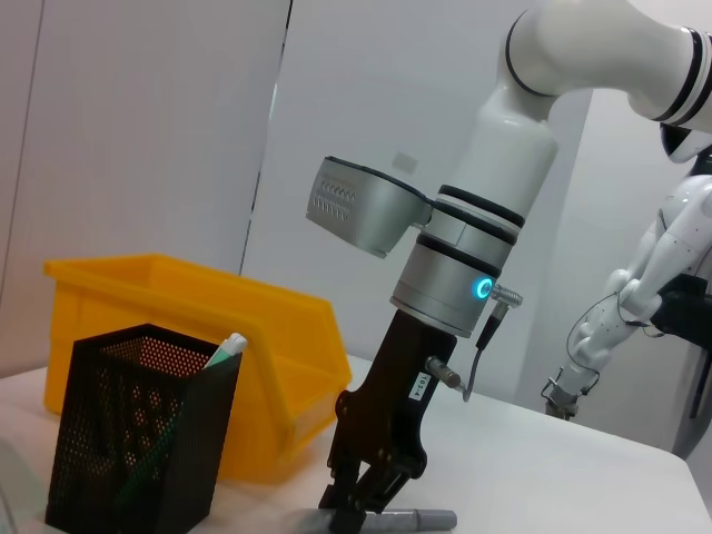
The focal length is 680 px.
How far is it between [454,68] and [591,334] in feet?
4.211

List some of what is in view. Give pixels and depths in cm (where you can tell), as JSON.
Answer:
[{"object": "art knife", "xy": [417, 518]}, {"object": "pen holder", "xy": [139, 439], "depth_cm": 36.9}, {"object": "trash can", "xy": [191, 330], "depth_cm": 48.0}]

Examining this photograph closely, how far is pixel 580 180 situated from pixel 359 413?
2.165m

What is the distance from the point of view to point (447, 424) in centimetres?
70.8

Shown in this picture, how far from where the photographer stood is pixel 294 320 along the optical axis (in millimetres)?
591

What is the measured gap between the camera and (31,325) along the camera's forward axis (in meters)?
0.612

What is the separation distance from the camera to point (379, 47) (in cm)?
86.5

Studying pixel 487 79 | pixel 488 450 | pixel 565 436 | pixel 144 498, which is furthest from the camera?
pixel 487 79

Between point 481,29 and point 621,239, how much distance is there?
5.746ft

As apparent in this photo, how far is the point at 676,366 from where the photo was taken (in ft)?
7.391

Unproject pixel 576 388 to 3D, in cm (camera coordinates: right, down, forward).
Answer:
(65.8, 34.3, 196.8)

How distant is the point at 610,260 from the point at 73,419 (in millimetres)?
2291

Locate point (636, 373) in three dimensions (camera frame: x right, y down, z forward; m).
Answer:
(0.974, 0.350, 2.312)

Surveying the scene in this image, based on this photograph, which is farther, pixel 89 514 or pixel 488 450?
pixel 488 450

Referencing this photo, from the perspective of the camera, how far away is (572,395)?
1980 millimetres

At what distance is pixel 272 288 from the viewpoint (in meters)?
0.598

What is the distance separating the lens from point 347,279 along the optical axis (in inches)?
35.68
